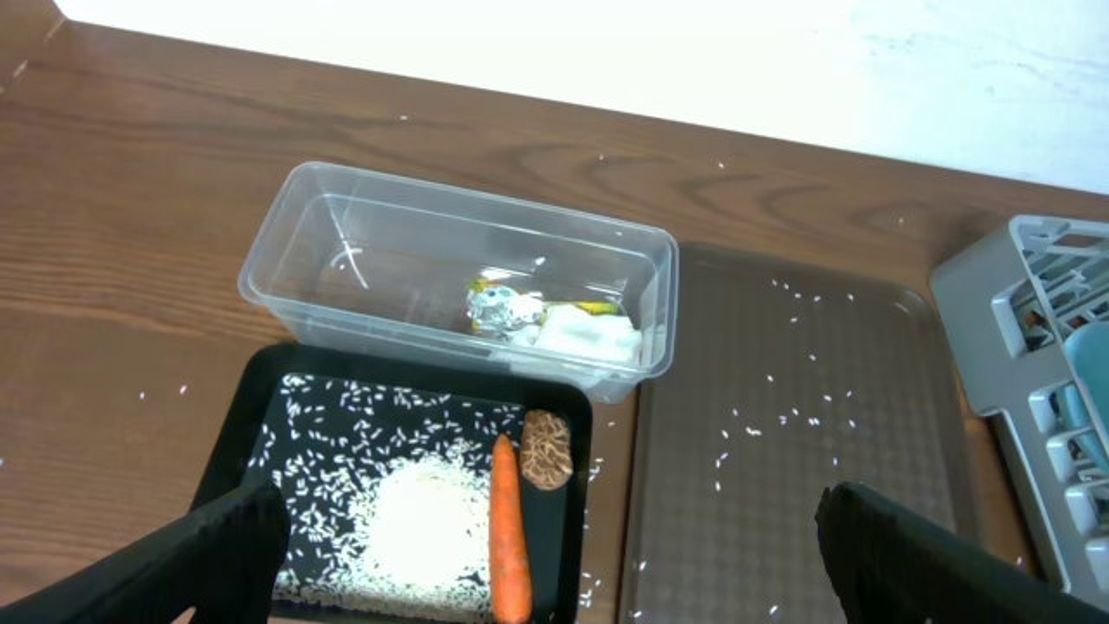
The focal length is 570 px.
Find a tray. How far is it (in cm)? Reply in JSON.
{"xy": [721, 553], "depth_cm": 44.3}
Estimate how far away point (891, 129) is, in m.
0.65
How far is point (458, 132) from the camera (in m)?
0.62
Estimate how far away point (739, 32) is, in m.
0.56
